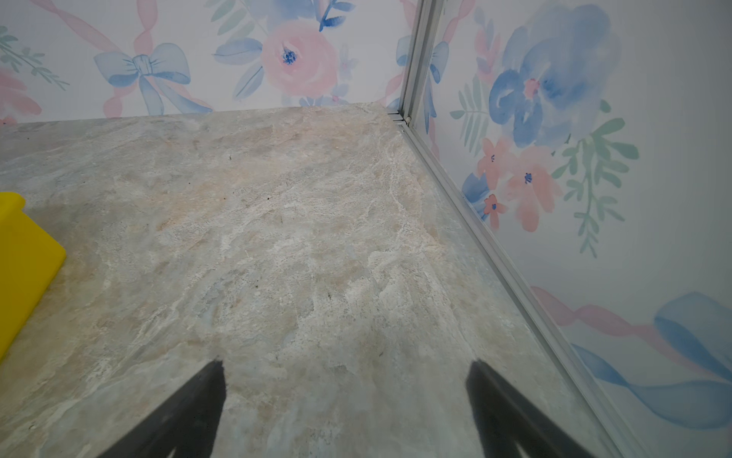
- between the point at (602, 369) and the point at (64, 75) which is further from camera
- The farther one is the point at (64, 75).
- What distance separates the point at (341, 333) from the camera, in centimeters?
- About 25.0 centimetres from the camera.
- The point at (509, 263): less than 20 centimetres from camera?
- no
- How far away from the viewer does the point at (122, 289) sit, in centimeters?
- Around 26.6 centimetres.
